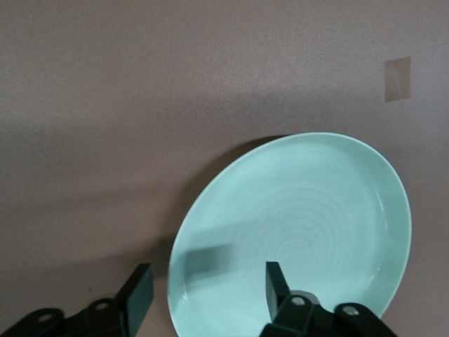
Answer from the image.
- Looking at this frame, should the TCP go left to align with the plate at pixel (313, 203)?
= no
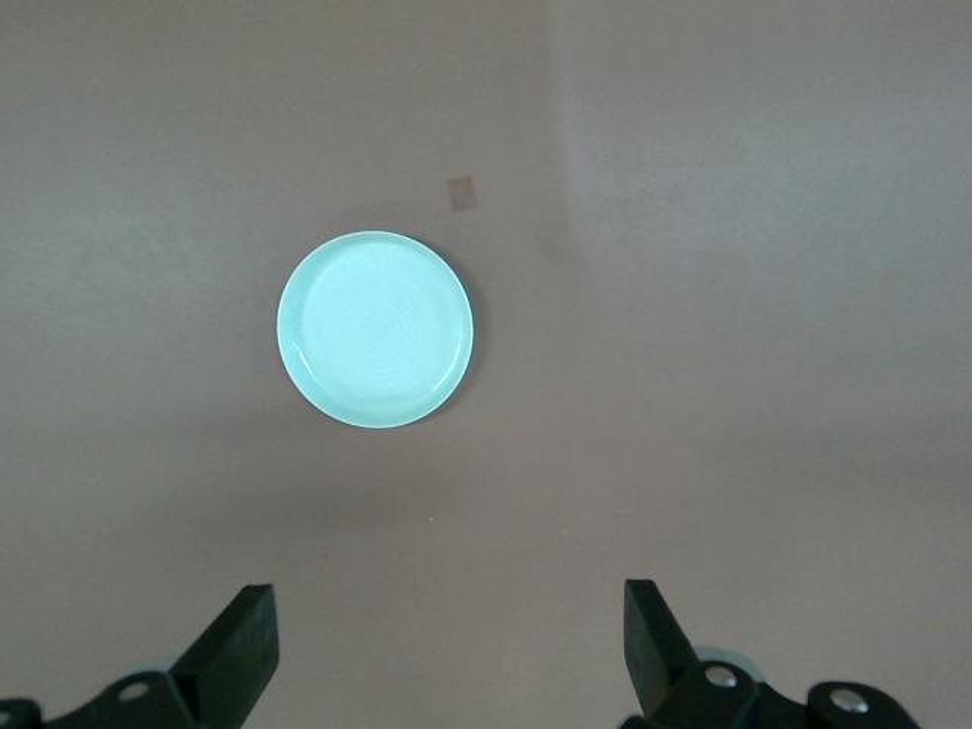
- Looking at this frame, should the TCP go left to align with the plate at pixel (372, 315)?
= yes
